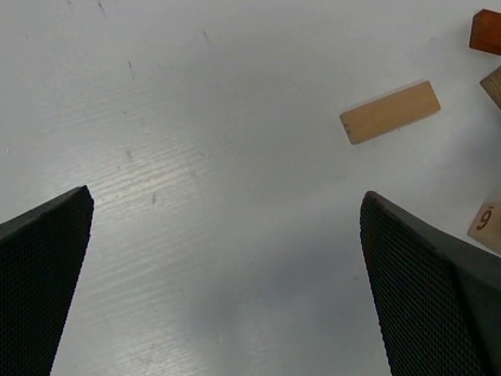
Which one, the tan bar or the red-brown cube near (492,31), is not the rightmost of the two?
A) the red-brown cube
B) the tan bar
B
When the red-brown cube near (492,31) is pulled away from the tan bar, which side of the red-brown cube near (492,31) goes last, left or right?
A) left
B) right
A
